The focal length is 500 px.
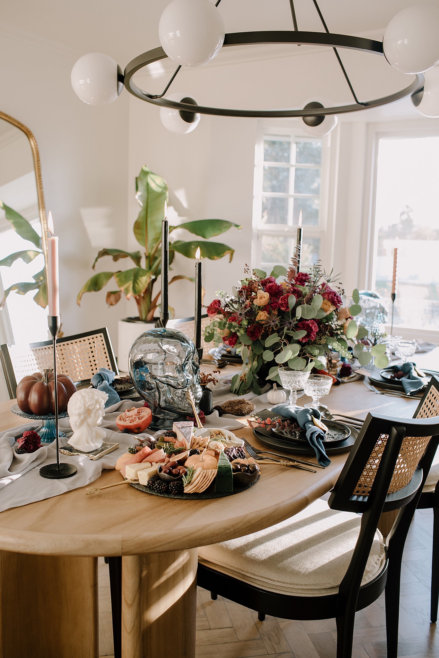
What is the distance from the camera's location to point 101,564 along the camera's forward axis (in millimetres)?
2021

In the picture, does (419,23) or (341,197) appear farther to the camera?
(341,197)

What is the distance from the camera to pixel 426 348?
8.84ft

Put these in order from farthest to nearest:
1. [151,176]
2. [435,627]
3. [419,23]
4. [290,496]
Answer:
1. [151,176]
2. [435,627]
3. [419,23]
4. [290,496]

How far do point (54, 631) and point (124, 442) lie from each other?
585mm

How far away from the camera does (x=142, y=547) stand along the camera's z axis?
810 mm

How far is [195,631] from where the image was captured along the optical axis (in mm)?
1369

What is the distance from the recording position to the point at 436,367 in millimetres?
2250

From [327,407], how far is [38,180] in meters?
2.93

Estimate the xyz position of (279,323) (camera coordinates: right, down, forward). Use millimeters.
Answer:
(199, -17, 1670)

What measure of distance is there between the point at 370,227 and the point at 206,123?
157 centimetres

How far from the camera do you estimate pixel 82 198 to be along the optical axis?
405cm

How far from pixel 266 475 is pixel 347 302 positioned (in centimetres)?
294

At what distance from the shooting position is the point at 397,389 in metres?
1.83

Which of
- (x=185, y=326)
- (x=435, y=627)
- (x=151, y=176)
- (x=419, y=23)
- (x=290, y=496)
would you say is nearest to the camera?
(x=290, y=496)

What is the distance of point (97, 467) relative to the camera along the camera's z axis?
105cm

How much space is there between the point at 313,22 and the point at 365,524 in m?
3.38

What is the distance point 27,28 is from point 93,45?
50cm

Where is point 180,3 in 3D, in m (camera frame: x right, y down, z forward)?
(-0.09, -0.75, 1.15)

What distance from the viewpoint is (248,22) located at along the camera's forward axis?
11.0ft

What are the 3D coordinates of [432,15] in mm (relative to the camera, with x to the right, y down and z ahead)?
(507, -746, 1192)

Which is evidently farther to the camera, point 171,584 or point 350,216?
point 350,216

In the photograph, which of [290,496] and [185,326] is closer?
[290,496]
